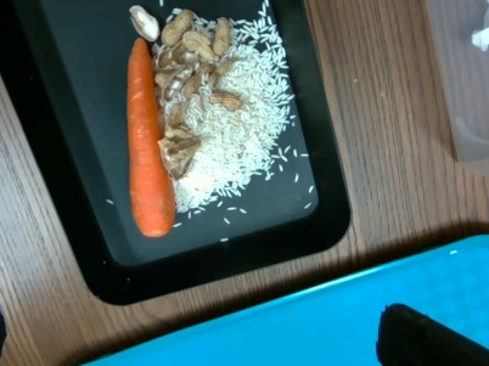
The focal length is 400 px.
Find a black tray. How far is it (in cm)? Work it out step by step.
Pixel: (51, 4)
Edge pixels: (27, 136), (315, 58)
Size in pixels = √((315 - 27)² + (136 - 58)²) = 298 px
Physical size ≈ 19.2 cm
Distance = focal length × physical size / size in pixels = 400 × 19.2 / 298 = 25.8 cm
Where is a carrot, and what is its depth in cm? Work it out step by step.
Pixel: (151, 191)
Edge pixels: (133, 46), (157, 236)
Size in pixels = √((157 - 133)² + (236 - 46)²) = 192 px
Physical size ≈ 13.0 cm
Distance = focal length × physical size / size in pixels = 400 × 13.0 / 192 = 27.1 cm
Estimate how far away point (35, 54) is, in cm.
27.4
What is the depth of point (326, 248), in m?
0.27
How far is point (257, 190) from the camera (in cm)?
29.6
